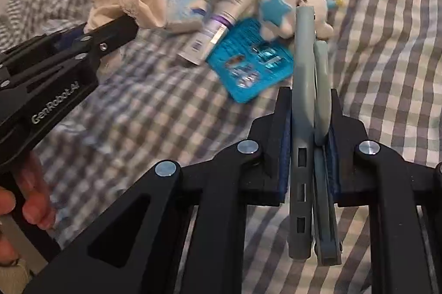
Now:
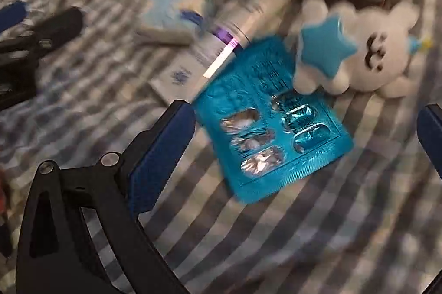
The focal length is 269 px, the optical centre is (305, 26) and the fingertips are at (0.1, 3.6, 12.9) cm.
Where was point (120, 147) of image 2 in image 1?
[163, 93]
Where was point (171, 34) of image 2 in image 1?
[187, 24]
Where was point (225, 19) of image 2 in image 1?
[219, 10]
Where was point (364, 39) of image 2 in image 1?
[295, 2]
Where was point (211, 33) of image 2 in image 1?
[212, 19]
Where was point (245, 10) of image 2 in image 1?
[231, 3]
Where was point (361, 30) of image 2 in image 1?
out of view
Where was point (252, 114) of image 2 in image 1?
[241, 57]
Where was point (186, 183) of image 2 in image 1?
[206, 103]
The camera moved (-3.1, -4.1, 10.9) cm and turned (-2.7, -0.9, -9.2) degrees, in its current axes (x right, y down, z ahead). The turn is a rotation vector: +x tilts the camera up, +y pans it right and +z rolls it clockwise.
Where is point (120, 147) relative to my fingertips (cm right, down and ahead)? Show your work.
In image 1: (163, 93)
Lens distortion: too large to triangulate
Depth ≈ 11.6 cm
Right of the camera ≈ -10.7 cm
Down from the camera ≈ 7.1 cm
Offset = (right, down, depth) − fingertips = (-10.7, 7.1, 11.6) − (0.1, 3.6, 12.9) = (-10.8, 3.5, -1.3) cm
Between the fingers? no
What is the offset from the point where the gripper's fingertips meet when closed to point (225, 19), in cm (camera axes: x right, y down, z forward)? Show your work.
In image 1: (219, 10)
Lens distortion: small
With the camera's turn undone = (219, 10) rotated by (2.7, 0.9, 9.2) degrees = (228, -16)
Parallax in y = -16 − 19 = -35 px
Pixels from centre = -16 − 26 = -42 px
Depth = (focal length × move down − pixels from centre × move ahead) / parallax = (269 × (-4.1) − (-42) × 10.9) / (-35) = (-1102.9 − (-457.8)) / (-35) = -645.1 / (-35) = 18.4 cm
Right of the camera ≈ -5.6 cm
Down from the camera ≈ -0.5 cm
Offset = (right, down, depth) − fingertips = (-5.6, -0.5, 18.4) − (0.1, 3.6, 12.9) = (-5.7, -4.1, 5.5) cm
Between the fingers? no
